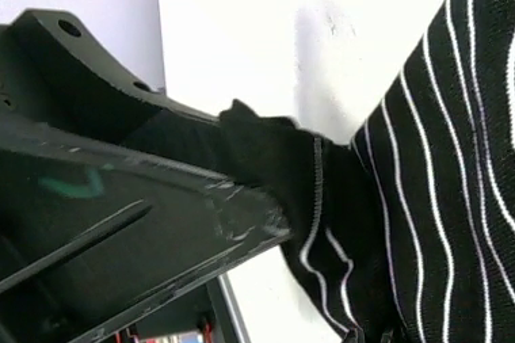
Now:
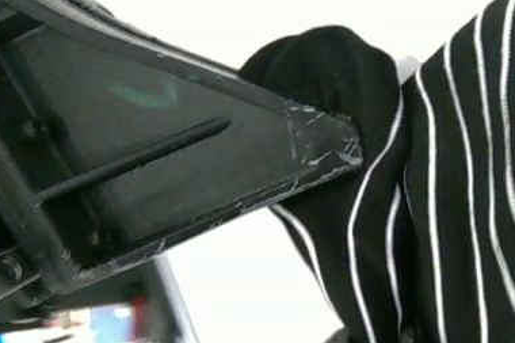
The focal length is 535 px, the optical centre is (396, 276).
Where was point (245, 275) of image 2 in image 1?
[282, 302]
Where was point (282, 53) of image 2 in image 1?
moved
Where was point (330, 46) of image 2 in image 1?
moved
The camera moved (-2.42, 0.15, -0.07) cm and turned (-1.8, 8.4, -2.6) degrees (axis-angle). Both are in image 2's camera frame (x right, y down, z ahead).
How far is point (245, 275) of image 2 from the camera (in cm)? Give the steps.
Match in image 1: (282, 302)
Lens distortion: small
With the camera's turn undone = (282, 302) rotated by (1.8, -8.4, 2.6) degrees = (196, 279)
Disparity in x = 196 - 245 = -49 px
Pixels from centre = 196 - 396 = -200 px
Depth = (focal length × move right - pixels from centre × move ahead) / disparity = (535 × (-2.42) - (-200) × (-0.07)) / (-49) = (-1294.7 - 14) / (-49) = -1308.7 / (-49) = 26.7 cm
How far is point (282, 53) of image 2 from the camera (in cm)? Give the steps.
Match in image 1: it moved, so can't triangulate
Depth by eye ≈ 13.9 cm
